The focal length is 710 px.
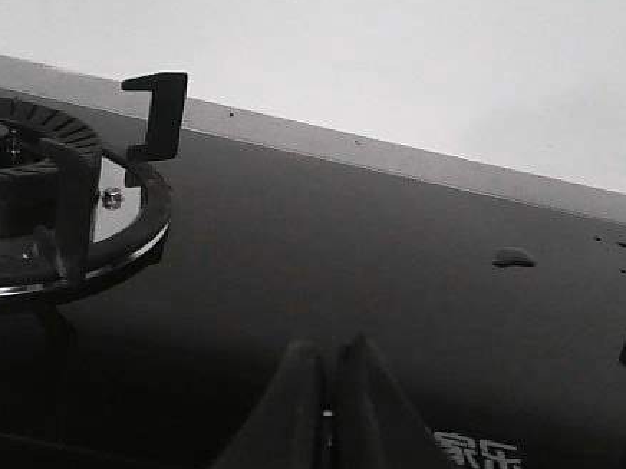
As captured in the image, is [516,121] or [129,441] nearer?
[129,441]

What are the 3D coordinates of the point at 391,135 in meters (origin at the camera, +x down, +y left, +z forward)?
(-0.081, -0.064, 0.573)

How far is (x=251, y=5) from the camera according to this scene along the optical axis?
533 millimetres

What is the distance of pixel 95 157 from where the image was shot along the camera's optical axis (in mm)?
322

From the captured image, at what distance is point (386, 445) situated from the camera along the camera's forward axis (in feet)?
0.27

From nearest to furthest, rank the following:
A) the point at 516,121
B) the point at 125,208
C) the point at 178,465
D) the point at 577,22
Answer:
the point at 178,465 < the point at 125,208 < the point at 577,22 < the point at 516,121

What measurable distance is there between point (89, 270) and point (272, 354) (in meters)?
0.09

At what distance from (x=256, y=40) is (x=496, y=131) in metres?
0.20

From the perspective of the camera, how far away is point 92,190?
26.8 centimetres

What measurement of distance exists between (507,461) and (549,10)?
386 mm

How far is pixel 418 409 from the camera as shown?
26.7cm

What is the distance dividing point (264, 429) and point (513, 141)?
1.712 ft

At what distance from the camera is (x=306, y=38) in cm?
54.2

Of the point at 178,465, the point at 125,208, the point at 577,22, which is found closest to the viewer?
the point at 178,465

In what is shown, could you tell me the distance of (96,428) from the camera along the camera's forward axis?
0.23 m

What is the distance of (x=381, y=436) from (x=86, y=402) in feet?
0.58

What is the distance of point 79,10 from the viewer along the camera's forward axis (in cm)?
54.4

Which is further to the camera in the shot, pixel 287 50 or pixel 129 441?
pixel 287 50

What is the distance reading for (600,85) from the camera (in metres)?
0.55

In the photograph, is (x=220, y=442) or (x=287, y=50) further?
(x=287, y=50)

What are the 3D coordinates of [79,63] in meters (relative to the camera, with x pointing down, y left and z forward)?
(-0.136, 0.185, 0.562)

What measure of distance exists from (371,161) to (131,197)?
0.690ft

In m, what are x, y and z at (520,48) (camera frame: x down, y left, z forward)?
(-0.144, -0.161, 0.538)
